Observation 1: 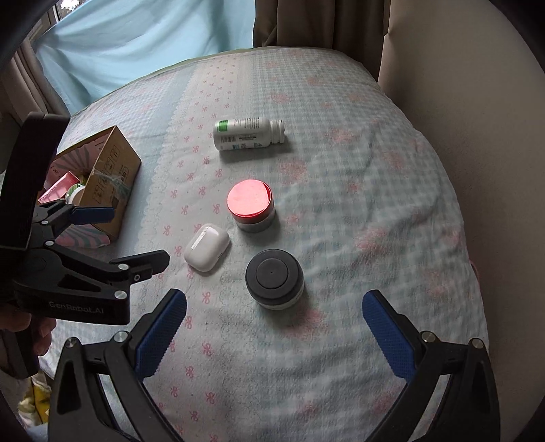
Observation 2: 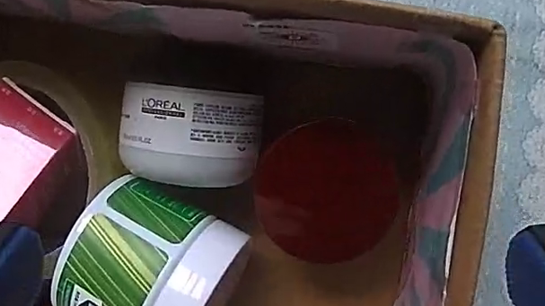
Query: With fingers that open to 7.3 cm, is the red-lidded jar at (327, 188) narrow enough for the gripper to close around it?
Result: yes
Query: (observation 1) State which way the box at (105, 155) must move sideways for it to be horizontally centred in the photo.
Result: right
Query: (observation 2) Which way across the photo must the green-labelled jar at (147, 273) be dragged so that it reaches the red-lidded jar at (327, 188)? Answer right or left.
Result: right
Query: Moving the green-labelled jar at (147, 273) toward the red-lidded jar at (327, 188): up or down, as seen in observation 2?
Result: up
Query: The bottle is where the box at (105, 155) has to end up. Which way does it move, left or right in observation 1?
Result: right
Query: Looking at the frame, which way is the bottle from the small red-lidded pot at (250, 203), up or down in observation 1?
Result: up
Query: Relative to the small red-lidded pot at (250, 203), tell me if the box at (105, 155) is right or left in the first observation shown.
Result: left
